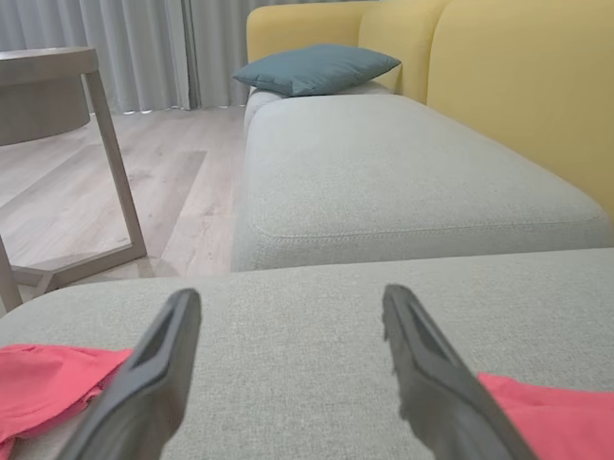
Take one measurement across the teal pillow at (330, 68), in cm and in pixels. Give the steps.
Actual span ≈ 66.2 cm
Endpoints: (233, 77), (400, 63)
Span in the image = √((400 − 233)² + (77 − 63)²) = 168 px
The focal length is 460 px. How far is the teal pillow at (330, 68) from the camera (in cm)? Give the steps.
Distance from the camera = focal length × actual span ÷ span in the image = 460 × 66.2 ÷ 168 = 181.3 cm
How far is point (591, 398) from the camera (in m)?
0.269
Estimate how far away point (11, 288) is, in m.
0.943
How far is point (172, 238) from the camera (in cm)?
147.8
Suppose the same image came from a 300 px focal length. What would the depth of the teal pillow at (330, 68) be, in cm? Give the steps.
Distance from the camera = focal length × actual span ÷ span in the image = 300 × 66.2 ÷ 168 = 118.2 cm
